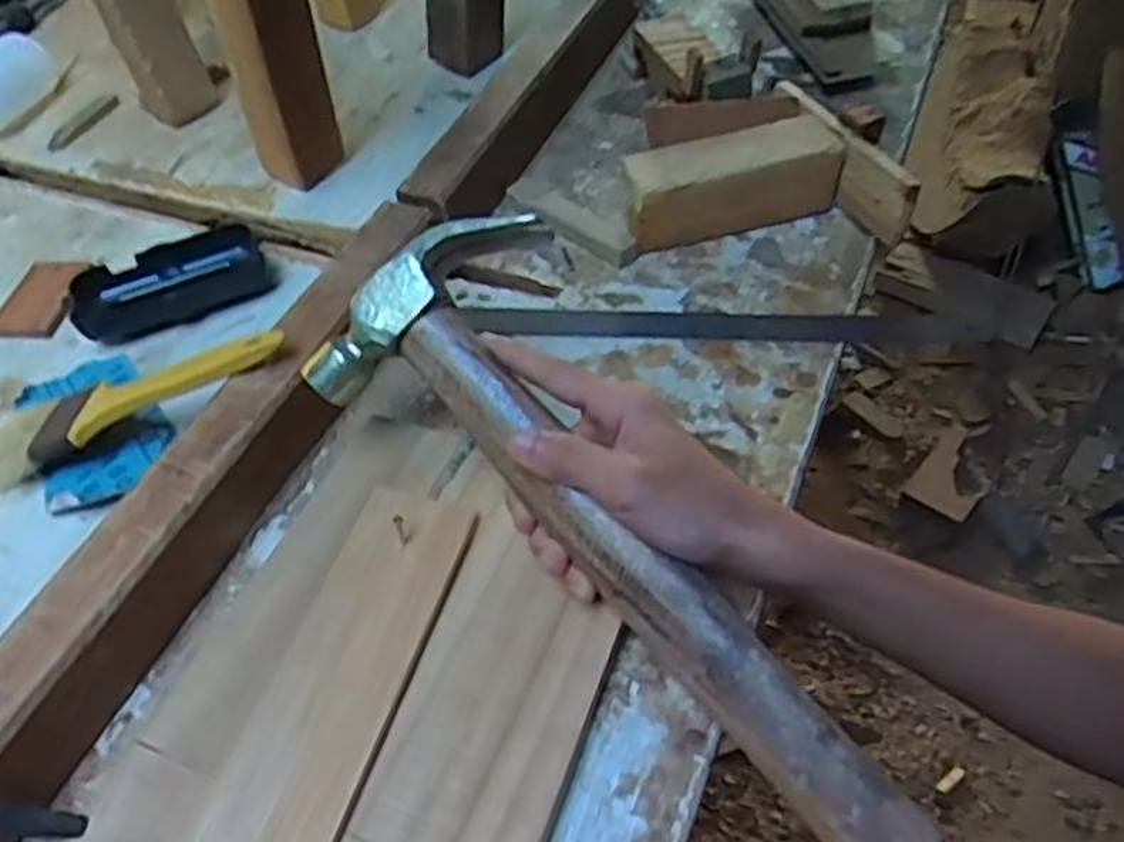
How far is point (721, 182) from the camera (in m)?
0.532
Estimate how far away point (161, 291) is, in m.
0.537
